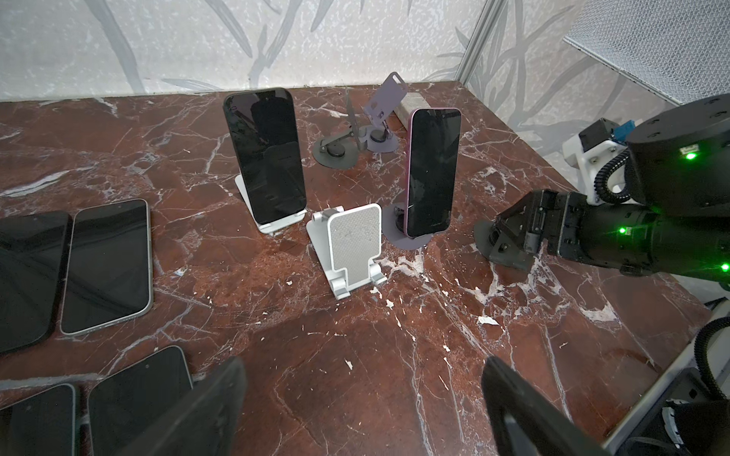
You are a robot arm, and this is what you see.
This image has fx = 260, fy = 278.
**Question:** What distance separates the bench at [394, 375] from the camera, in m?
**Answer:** ~0.278 m

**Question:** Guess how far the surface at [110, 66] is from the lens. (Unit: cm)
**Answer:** ~43.9 cm

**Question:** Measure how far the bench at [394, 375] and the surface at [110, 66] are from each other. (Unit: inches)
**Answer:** ~25.4 in

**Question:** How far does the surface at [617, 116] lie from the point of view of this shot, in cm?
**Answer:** ~51.7 cm

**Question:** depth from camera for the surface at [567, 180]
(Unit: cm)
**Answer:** ~56.8 cm

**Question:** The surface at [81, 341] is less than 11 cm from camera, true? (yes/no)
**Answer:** no

